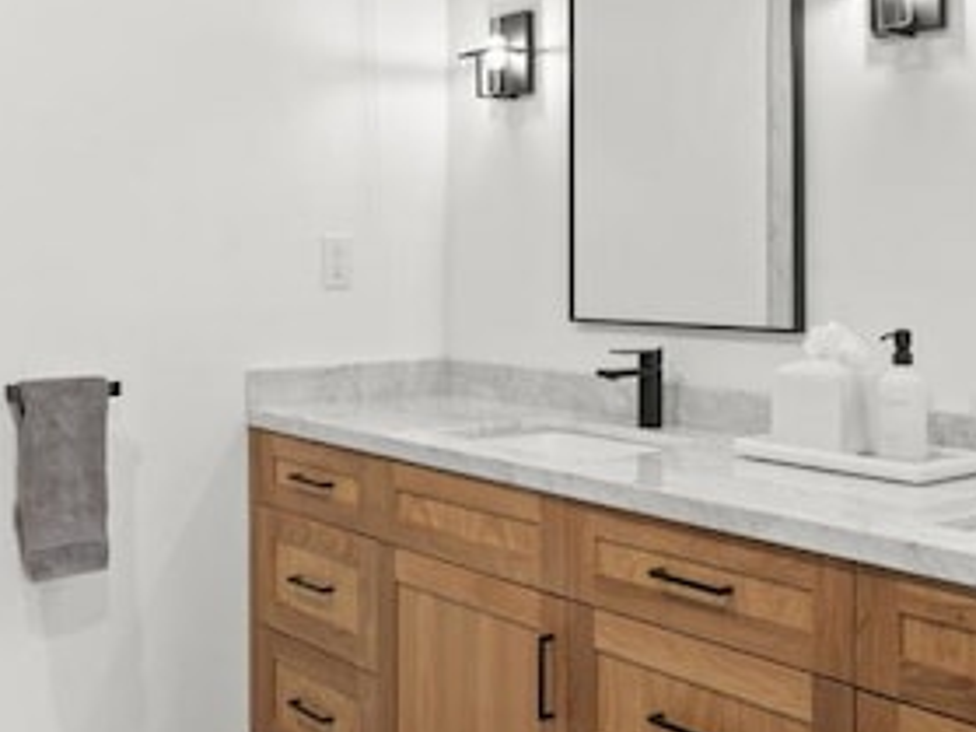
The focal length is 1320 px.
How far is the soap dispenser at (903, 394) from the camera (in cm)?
224.0
